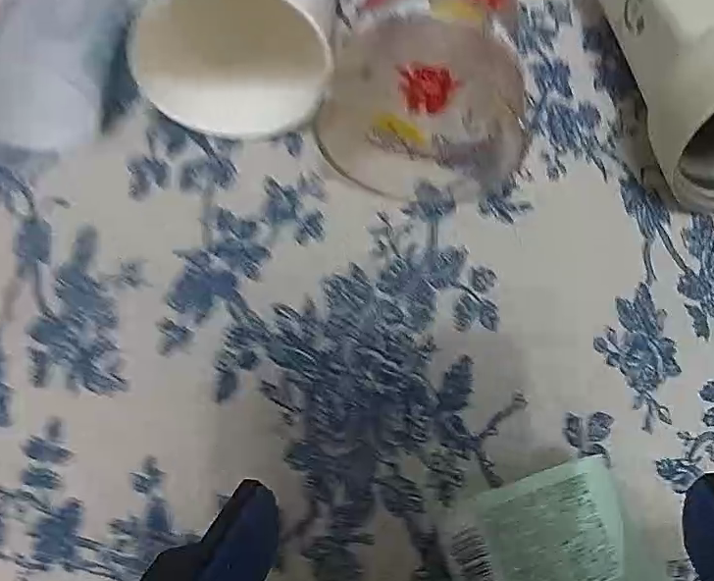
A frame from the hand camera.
What's the depth of the blue floral tablecloth seen at 386,345 in this frame?
Answer: About 7.4 in.
Along the viewing direction, how far away is the spot at 593,552?
Answer: About 4.7 in.
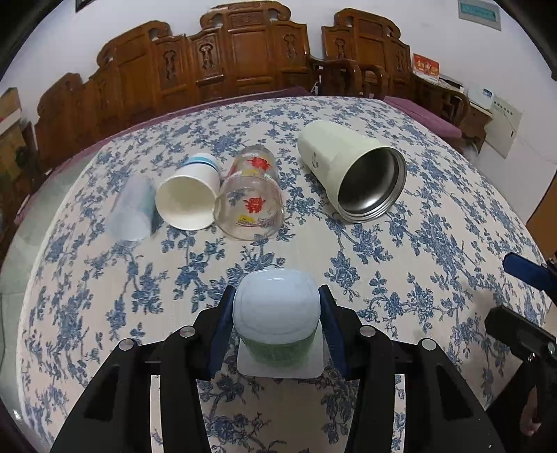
What's the depth of the spot at 249,251 in this frame?
Answer: About 8.2 in.
Along the viewing direction, how far away is the spot at 450,205?
Answer: About 9.7 in.
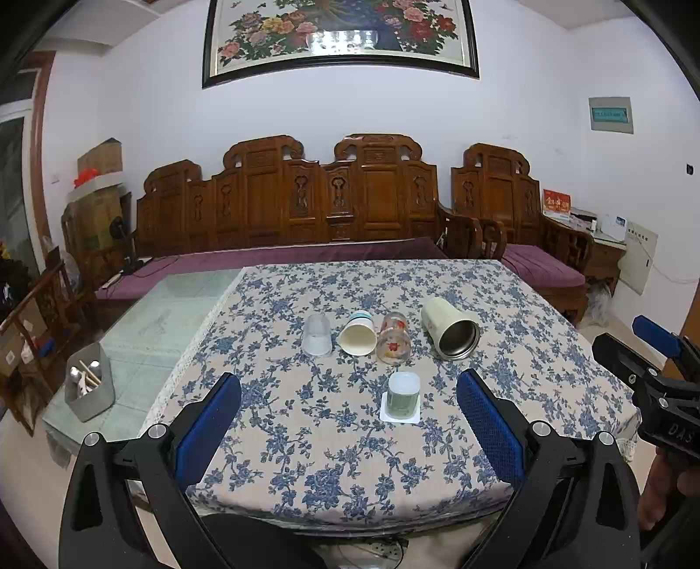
What's the depth of the small green cup seen at 403,394 in this frame?
Answer: About 13.9 in.
Along the viewing direction, how far away is the white paper cup seen at 359,333?
Answer: About 19.8 in.
